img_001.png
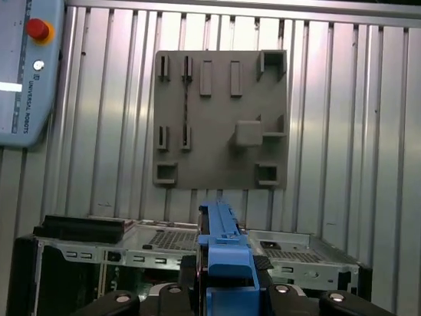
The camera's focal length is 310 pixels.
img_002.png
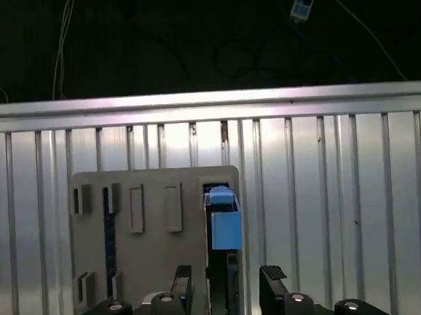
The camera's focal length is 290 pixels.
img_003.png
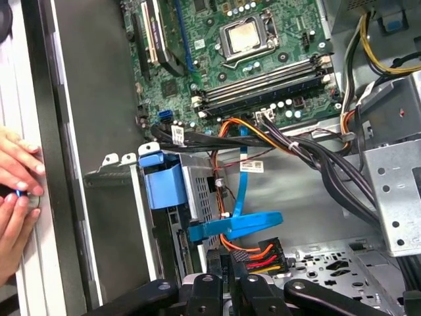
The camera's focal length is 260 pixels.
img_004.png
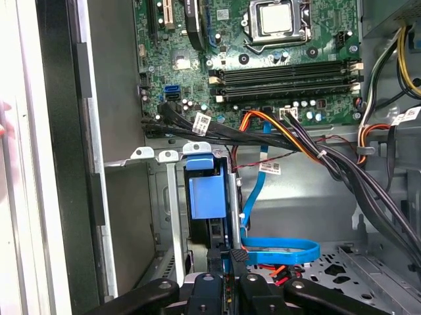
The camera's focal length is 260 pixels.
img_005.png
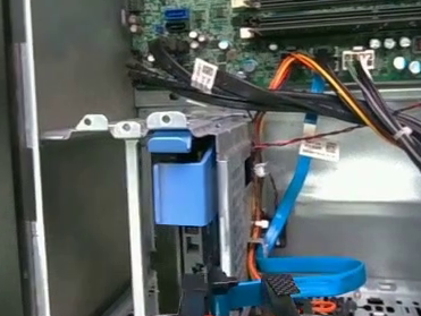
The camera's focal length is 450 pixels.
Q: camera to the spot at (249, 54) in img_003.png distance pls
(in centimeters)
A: 31.6 centimetres
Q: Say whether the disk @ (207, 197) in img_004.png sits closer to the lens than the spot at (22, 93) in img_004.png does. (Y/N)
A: Y
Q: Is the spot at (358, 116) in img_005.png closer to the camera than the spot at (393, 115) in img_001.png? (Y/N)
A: Y
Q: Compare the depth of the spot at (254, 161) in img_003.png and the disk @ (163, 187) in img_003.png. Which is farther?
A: The spot at (254, 161) in img_003.png
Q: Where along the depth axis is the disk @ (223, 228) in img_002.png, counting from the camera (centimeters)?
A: 20.2 centimetres
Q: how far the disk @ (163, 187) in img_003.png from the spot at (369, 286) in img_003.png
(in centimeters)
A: 17.6 centimetres
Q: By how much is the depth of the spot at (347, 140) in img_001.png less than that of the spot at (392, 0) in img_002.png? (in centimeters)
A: 73.0 centimetres
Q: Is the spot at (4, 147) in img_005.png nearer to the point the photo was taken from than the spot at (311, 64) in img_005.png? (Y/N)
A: Y
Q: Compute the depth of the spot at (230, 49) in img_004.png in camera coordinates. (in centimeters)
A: 29.3 centimetres
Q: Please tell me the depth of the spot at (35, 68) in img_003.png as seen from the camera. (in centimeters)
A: 20.6 centimetres
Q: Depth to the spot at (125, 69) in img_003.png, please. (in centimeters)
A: 34.4 centimetres
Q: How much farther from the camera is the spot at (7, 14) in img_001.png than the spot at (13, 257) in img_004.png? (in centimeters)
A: 10.3 centimetres
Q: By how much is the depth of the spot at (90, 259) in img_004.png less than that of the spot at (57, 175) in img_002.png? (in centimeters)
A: 21.3 centimetres
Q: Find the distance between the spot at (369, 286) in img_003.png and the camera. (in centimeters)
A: 20.0 centimetres
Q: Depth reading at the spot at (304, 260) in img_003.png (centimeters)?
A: 29.0 centimetres
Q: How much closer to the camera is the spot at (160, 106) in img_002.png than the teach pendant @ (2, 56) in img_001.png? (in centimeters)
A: 8.7 centimetres
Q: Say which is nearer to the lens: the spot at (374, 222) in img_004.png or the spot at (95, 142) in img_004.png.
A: The spot at (95, 142) in img_004.png
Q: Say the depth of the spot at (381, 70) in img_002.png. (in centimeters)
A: 120.4 centimetres
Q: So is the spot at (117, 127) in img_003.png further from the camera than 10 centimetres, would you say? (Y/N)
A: Y
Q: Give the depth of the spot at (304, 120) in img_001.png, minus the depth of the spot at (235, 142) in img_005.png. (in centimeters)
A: 25.3 centimetres
